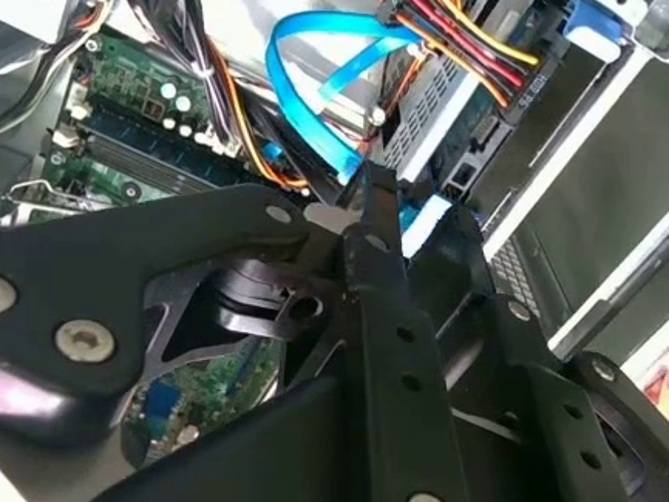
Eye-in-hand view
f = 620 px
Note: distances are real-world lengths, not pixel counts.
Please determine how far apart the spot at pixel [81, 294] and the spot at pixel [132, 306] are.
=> 6 millimetres.
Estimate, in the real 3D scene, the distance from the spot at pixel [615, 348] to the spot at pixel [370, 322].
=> 163 millimetres.
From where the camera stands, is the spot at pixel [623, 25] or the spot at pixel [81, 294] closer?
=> The spot at pixel [81, 294].
